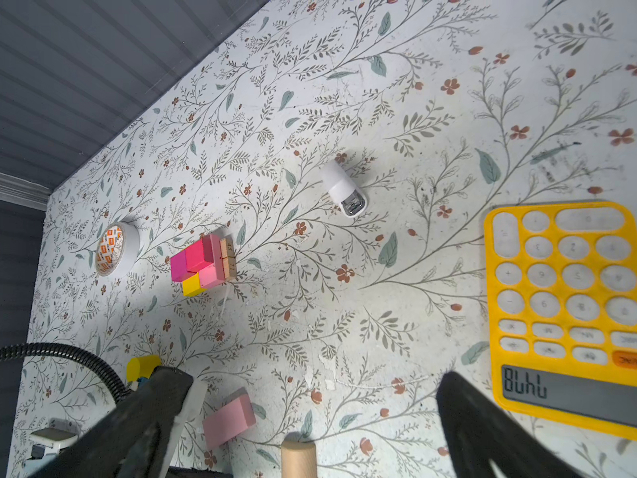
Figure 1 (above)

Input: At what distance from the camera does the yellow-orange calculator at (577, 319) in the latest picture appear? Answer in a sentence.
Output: The depth at the yellow-orange calculator at (577, 319) in the latest picture is 187mm.
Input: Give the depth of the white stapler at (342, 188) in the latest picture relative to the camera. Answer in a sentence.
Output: Judging by eye, the white stapler at (342, 188) in the latest picture is 253mm from the camera.
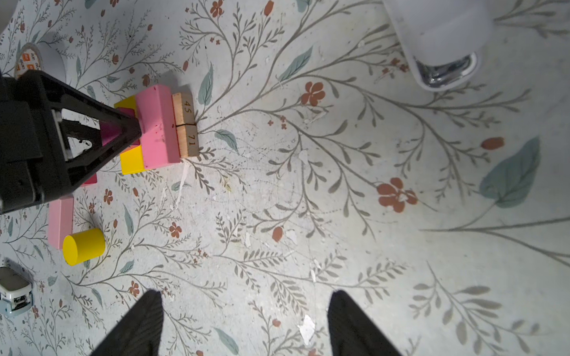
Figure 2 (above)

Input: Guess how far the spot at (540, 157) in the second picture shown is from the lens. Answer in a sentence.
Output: The z-distance from the camera to the spot at (540, 157) in the second picture shown is 139mm.
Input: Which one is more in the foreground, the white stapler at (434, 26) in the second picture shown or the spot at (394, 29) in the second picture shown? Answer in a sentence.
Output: Of the white stapler at (434, 26) in the second picture shown and the spot at (394, 29) in the second picture shown, the lower depth value goes to the white stapler at (434, 26) in the second picture shown.
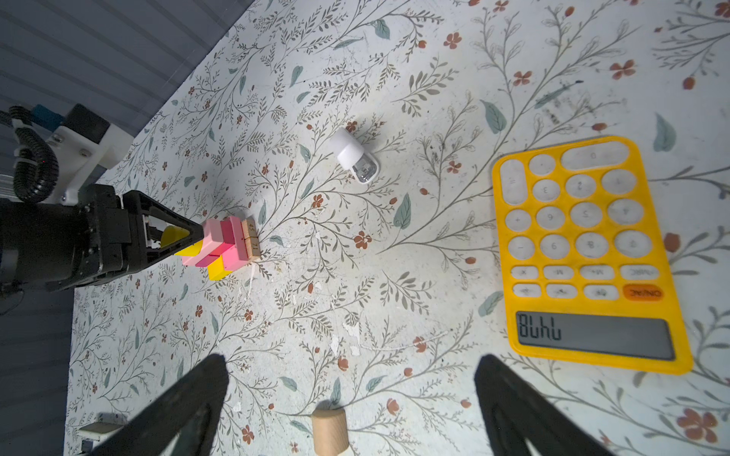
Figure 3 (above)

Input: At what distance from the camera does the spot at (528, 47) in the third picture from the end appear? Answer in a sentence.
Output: The camera is separated from the spot at (528, 47) in the third picture from the end by 250mm.
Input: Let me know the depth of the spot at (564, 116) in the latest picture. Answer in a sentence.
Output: Seen from the camera, the spot at (564, 116) in the latest picture lies at a depth of 200mm.
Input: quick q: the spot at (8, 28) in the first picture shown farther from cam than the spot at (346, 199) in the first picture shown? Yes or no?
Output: Yes.
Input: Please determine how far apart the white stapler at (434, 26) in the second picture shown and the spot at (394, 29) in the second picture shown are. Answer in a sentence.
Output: The segment joining the white stapler at (434, 26) in the second picture shown and the spot at (394, 29) in the second picture shown has a length of 54mm.
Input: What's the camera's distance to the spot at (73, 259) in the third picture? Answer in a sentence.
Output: Judging by eye, the spot at (73, 259) in the third picture is 197mm from the camera.
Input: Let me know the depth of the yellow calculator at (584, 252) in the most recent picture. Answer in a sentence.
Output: The yellow calculator at (584, 252) in the most recent picture has a depth from the camera of 169mm.
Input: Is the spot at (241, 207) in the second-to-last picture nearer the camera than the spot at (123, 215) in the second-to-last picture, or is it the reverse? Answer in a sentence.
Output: Weighing the spot at (241, 207) in the second-to-last picture against the spot at (123, 215) in the second-to-last picture for camera distance, the nearer is the spot at (241, 207) in the second-to-last picture.
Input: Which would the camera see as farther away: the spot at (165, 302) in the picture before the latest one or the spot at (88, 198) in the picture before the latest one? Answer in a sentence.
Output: Of the pair the spot at (165, 302) in the picture before the latest one and the spot at (88, 198) in the picture before the latest one, the one farther out is the spot at (88, 198) in the picture before the latest one.
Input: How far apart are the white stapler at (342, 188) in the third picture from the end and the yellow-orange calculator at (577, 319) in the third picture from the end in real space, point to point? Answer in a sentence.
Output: The direct distance between the white stapler at (342, 188) in the third picture from the end and the yellow-orange calculator at (577, 319) in the third picture from the end works out to 190mm.
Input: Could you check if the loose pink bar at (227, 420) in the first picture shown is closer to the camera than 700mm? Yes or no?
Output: Yes.
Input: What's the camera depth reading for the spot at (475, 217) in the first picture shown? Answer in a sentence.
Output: Judging by eye, the spot at (475, 217) in the first picture shown is 240mm from the camera.
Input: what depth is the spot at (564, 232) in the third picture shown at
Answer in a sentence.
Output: The estimated depth of the spot at (564, 232) in the third picture shown from the camera is 177mm.
